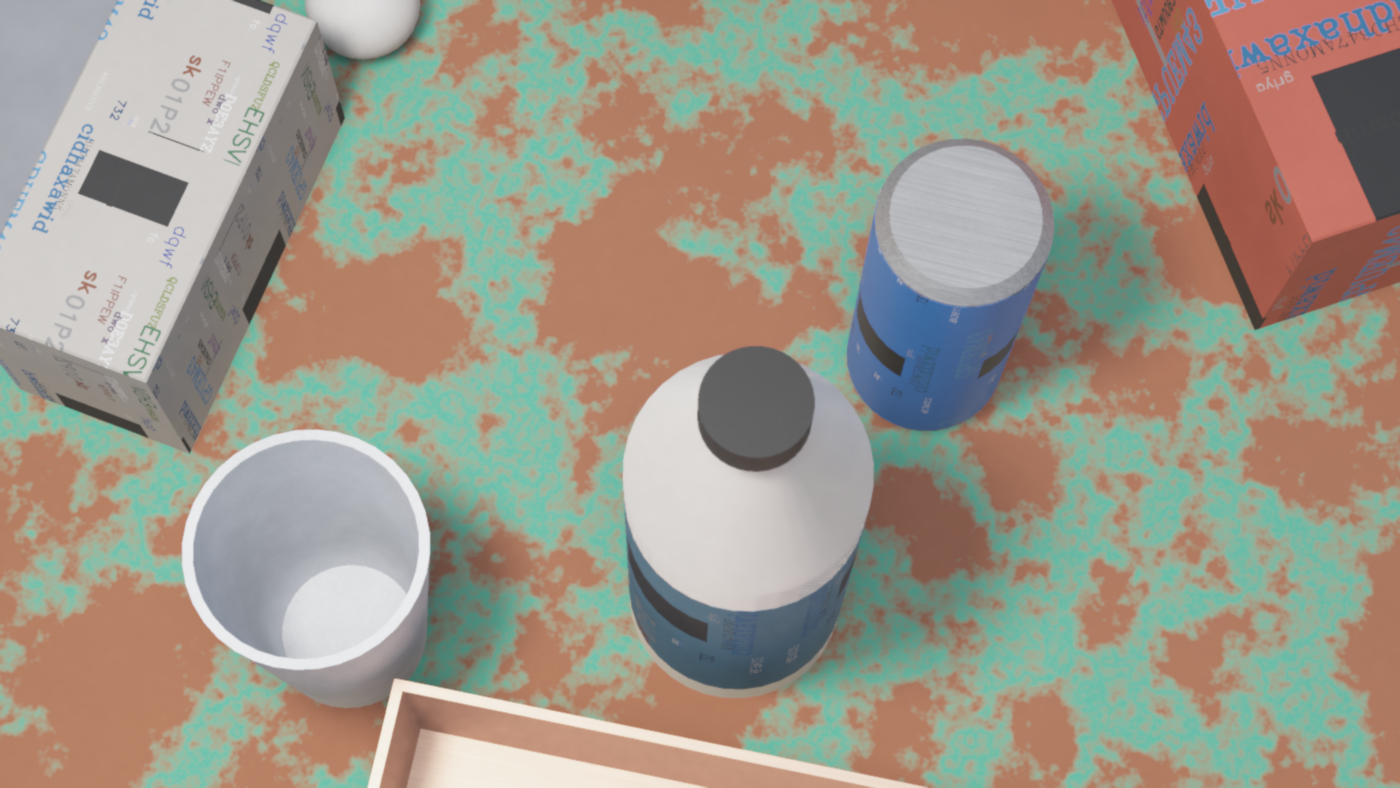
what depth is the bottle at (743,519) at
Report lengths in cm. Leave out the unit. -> 69.8
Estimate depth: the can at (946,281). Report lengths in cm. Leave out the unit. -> 76.2
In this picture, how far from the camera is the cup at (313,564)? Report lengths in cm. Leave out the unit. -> 85.8
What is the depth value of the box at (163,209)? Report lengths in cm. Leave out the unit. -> 82.4
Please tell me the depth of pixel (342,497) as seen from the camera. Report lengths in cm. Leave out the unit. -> 80.9
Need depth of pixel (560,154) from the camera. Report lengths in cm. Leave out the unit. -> 91.8
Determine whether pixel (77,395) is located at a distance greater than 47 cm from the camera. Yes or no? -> Yes
